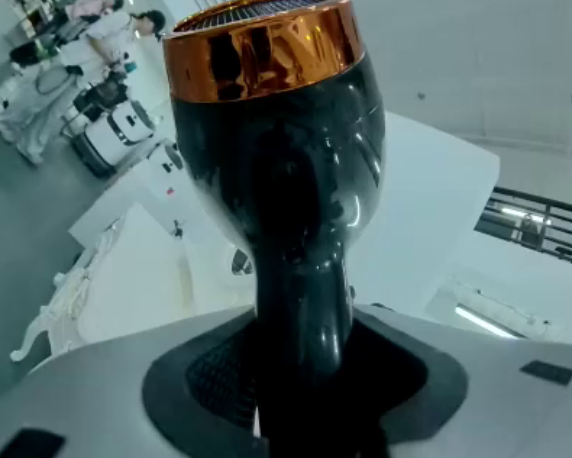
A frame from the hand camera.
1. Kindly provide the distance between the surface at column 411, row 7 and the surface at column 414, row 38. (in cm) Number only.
56
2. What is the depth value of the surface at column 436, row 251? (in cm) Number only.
62
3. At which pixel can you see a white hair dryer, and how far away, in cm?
not in frame
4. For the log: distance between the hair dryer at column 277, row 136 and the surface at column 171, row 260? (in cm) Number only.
112
